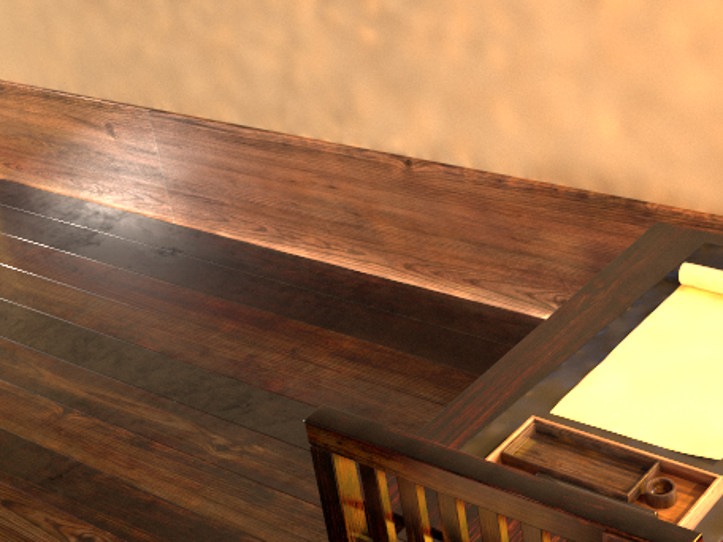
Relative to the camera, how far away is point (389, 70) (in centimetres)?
291

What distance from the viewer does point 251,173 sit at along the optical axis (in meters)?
3.34

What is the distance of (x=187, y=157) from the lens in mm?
3470

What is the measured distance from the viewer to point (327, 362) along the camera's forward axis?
2917 millimetres

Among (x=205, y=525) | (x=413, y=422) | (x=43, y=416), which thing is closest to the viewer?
(x=205, y=525)

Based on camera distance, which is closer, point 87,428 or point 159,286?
point 87,428

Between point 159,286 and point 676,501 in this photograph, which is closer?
point 676,501

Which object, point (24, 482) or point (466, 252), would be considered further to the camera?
point (466, 252)

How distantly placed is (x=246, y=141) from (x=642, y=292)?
1.28 meters

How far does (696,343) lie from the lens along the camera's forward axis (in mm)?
2142

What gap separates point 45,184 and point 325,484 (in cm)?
229

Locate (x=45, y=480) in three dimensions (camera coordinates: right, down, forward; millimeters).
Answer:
(-596, 395, 2700)

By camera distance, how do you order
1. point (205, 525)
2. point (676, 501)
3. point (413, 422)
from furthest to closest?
point (413, 422)
point (205, 525)
point (676, 501)

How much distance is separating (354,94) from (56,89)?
1.07 metres

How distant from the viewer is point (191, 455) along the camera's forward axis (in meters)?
2.70

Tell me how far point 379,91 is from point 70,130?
113 centimetres

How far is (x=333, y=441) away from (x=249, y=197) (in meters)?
1.63

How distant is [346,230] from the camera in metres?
3.21

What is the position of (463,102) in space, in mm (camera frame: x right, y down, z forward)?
(207, -341, 2818)

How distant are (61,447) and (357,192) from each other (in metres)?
0.85

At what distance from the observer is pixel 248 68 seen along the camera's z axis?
3.19m

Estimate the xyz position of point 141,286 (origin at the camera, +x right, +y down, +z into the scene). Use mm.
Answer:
(-518, 34, 3345)

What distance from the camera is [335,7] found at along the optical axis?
115 inches
